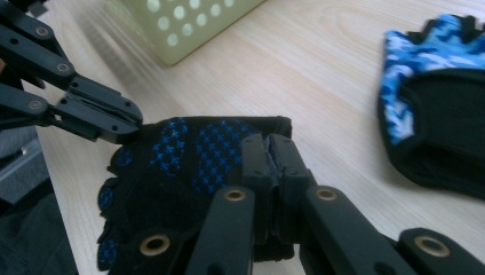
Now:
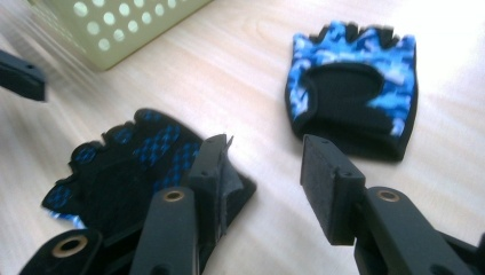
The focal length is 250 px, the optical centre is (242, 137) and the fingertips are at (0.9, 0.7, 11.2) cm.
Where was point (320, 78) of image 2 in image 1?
[425, 89]
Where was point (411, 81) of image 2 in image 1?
out of view
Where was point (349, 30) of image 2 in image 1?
[465, 26]
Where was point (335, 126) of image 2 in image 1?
[449, 156]
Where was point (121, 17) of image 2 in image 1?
[191, 11]
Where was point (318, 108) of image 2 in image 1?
[428, 131]
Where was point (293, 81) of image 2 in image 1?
[388, 92]
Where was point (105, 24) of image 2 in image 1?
[175, 19]
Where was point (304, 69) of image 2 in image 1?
[404, 77]
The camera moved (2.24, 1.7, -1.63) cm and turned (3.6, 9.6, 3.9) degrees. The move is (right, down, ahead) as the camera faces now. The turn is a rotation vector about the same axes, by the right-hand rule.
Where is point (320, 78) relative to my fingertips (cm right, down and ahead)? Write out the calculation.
Same point in image 1: (425, 89)
Lens distortion: small
Without the rotation = (425, 89) rotated by (-3.6, -9.6, -3.9) degrees = (363, 99)
Disparity in x = 363 − 320 = 43 px
Pixels from centre = 363 − 242 = 121 px
Depth = (focal length × move right − pixels from centre × move ahead) / disparity = (250 × 2.24 − 121 × (-1.63)) / 43 = (560 − (-197.23)) / 43 = 757.23 / 43 = 17.6 cm
Right of the camera = (x − centre x) × depth / focal length = (320 − 242) × 17.6 / 250 = 5.5 cm
Down from the camera = (y − centre y) × depth / focal length = (78 − 137) × 17.6 / 250 = -4.2 cm
From the fingertips = (right, down, depth) − fingertips = (5.5, -4.2, 17.6) − (0.9, 0.7, 11.2) = (4.6, -4.9, 6.4) cm
Between the fingers? no
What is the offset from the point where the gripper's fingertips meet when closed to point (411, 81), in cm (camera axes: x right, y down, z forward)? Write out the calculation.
Same point in image 1: out of view, so can't triangulate
Estimated depth ≈ 16.2 cm
Right of the camera ≈ 11.1 cm
Down from the camera ≈ -3.6 cm
From the fingertips = (right, down, depth) − fingertips = (11.1, -3.6, 16.2) − (0.9, 0.7, 11.2) = (10.2, -4.3, 5.0) cm
Between the fingers? no
